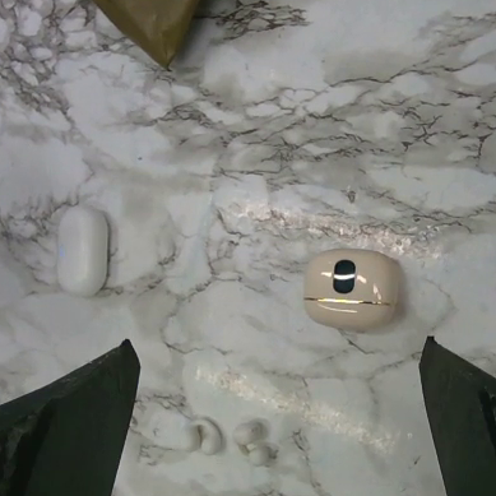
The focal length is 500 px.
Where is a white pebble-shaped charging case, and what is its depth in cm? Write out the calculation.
Pixel: (83, 249)
Opposite edges: (82, 296), (85, 207)
Apparent size = √((85 − 82)² + (296 − 207)²) = 89 px
Actual size ≈ 6.5 cm
Depth = focal length × actual size / apparent size = 500 × 6.5 / 89 = 36.5 cm
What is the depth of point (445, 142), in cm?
28.1
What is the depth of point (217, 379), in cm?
33.2
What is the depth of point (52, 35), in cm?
40.7
